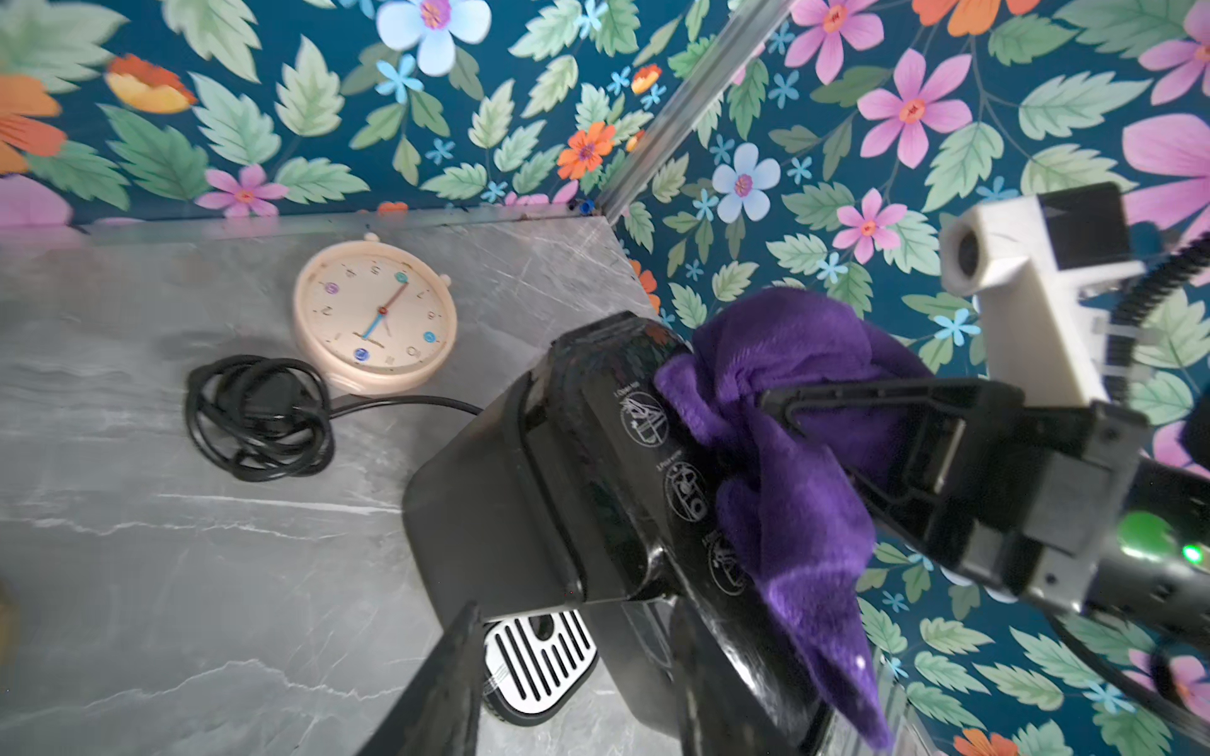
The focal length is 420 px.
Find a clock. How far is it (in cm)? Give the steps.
Position in the image: (375, 316)
Opposite edges: (335, 386), (407, 252)
Span in pixels = sqrt((407 - 335)**2 + (386 - 252)**2) = 152 px
True span ~ 13.1 cm
Depth = focal length * true span / span in pixels = 420 * 13.1 / 152 = 36.2 cm
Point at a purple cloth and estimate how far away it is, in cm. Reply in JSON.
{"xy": [796, 523], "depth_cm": 15.2}
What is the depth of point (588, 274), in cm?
56.6
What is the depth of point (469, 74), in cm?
37.3
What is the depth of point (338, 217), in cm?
41.8
